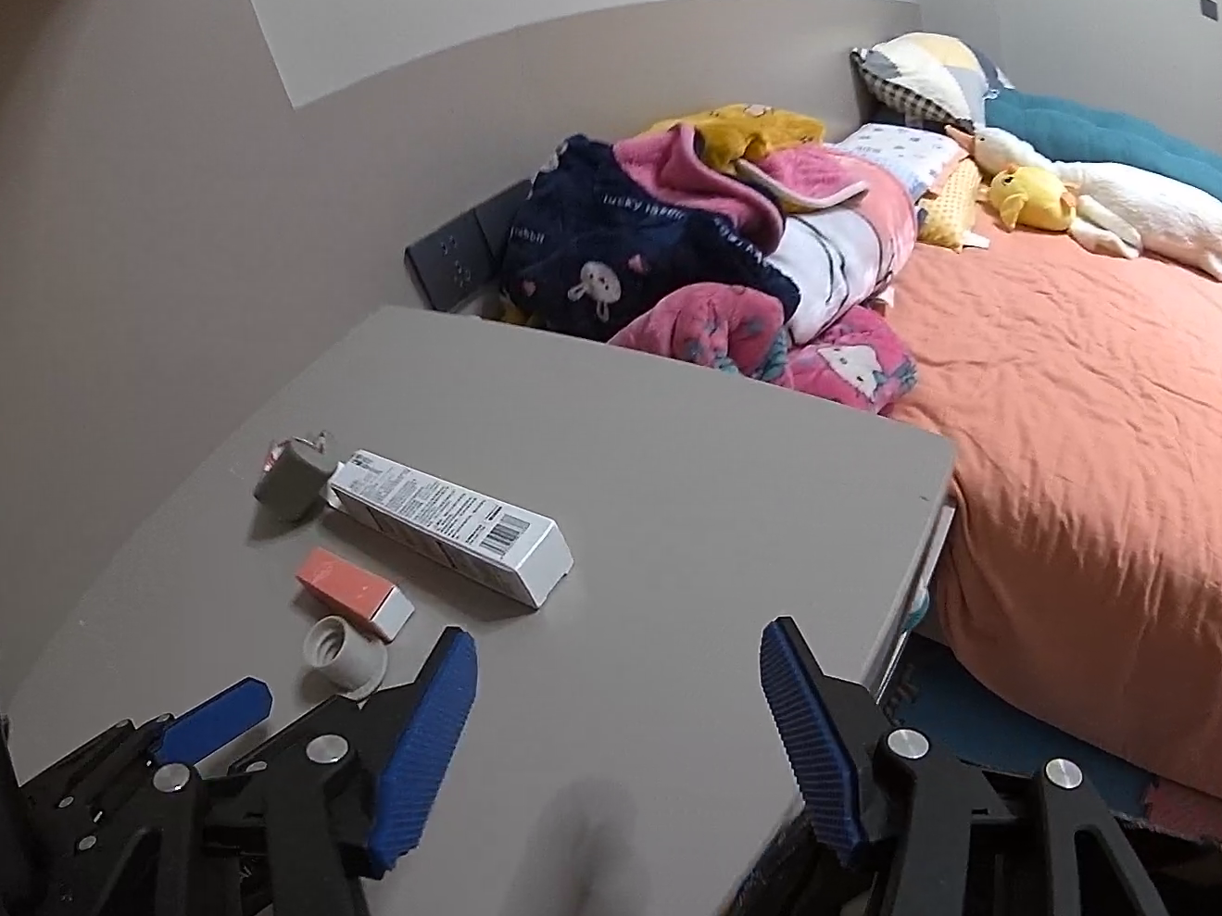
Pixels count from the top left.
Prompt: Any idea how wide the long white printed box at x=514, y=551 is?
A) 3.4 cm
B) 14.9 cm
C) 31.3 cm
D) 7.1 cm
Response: A)

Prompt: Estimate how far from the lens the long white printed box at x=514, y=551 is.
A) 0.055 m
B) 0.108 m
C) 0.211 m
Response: C)

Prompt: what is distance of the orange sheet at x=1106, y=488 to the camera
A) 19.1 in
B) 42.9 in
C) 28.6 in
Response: A)

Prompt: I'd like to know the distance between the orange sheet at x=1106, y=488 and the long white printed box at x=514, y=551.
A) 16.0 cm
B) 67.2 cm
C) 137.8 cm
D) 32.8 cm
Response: B)

